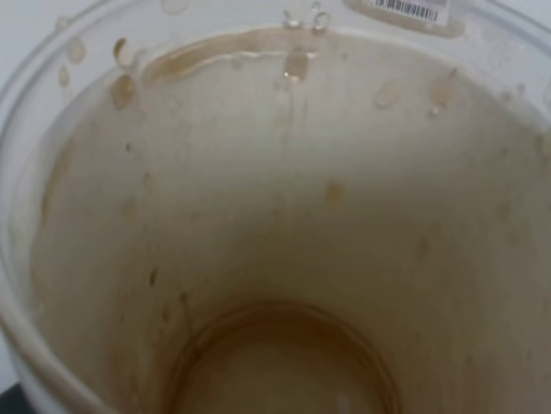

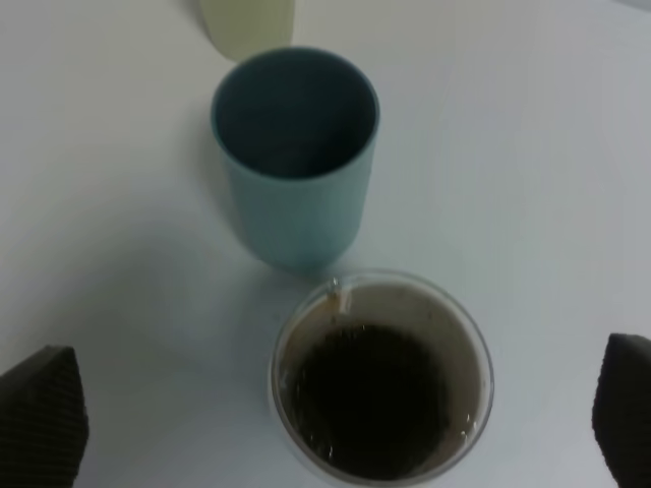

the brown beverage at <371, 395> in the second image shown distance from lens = 24.8 centimeters
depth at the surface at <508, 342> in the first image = 10.1 centimeters
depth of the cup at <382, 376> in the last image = 25.2 centimeters
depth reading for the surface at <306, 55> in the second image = 27.9 centimeters
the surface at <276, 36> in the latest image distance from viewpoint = 39.8 centimeters
